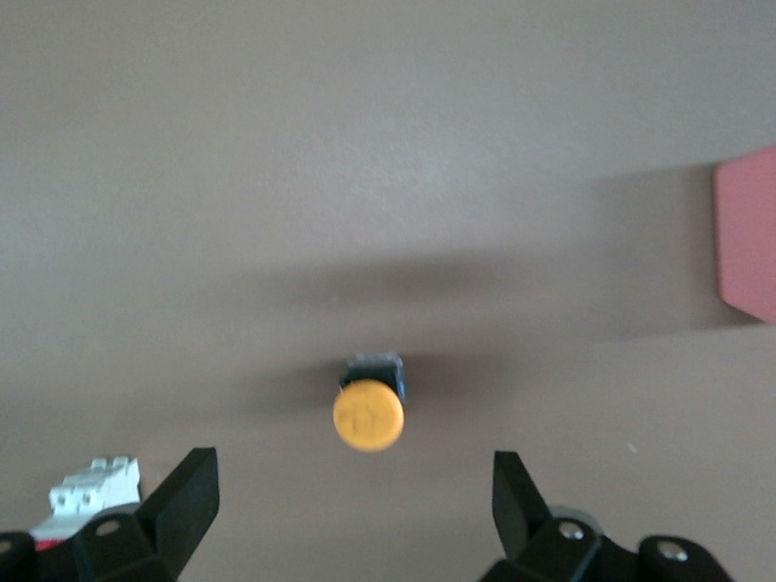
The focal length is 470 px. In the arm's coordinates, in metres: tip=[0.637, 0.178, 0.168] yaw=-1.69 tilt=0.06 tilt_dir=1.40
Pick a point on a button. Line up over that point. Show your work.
Button: at (367, 415)
Where the gripper would land: (388, 349)
Error right in the picture: about -0.007 m
Error up in the picture: about -0.019 m
Picture right, in the arm's axes = (cos(yaw), sin(yaw)) = (cos(-1.69), sin(-1.69)) = (-0.119, -0.993)
Picture up, in the arm's axes = (-sin(yaw), cos(yaw)) = (0.993, -0.119)
Move = error right * picture right + error up * picture up = -0.007 * (-0.119, -0.993) + (-0.019) * (0.993, -0.119) = (-0.018, 0.009) m
Target = tip + move = (0.637, 0.178) + (-0.018, 0.009) = (0.619, 0.187) m
Distance to move = sqrt((-0.018)^2 + 0.009^2) = 0.02012 m
Already lined up (within 0.02 m)? 0.02012 >= 0.02, so no
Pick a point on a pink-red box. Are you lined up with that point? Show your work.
Pink-red box: at (746, 237)
Where the gripper would land: (388, 349)
Error right in the picture: about 0.221 m
Error up in the picture: about 0.077 m
Picture right, in the arm's axes = (cos(yaw), sin(yaw)) = (cos(-1.69), sin(-1.69)) = (-0.119, -0.993)
Picture up, in the arm's axes = (-sin(yaw), cos(yaw)) = (0.993, -0.119)
Move = error right * picture right + error up * picture up = 0.221 * (-0.119, -0.993) + 0.077 * (0.993, -0.119) = (0.050, -0.229) m
Target = tip + move = (0.637, 0.178) + (0.050, -0.229) = (0.687, -0.051) m
Distance to move = sqrt(0.050^2 + (-0.229)^2) = 0.234 m
Lined up (within 0.02 m)? 0.234 >= 0.02, so no
